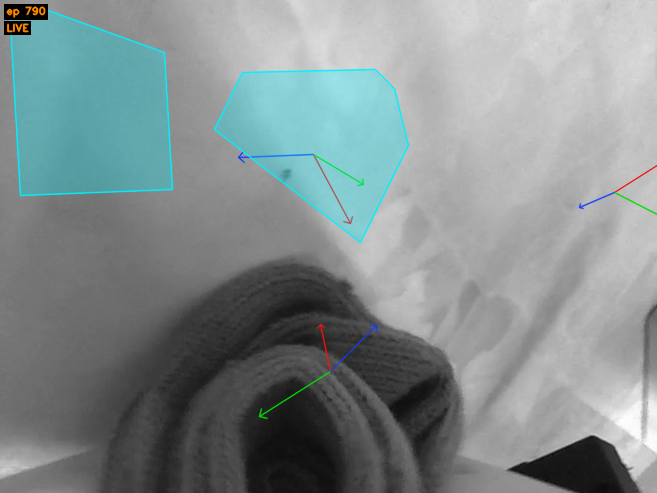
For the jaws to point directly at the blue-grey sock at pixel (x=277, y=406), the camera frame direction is up.
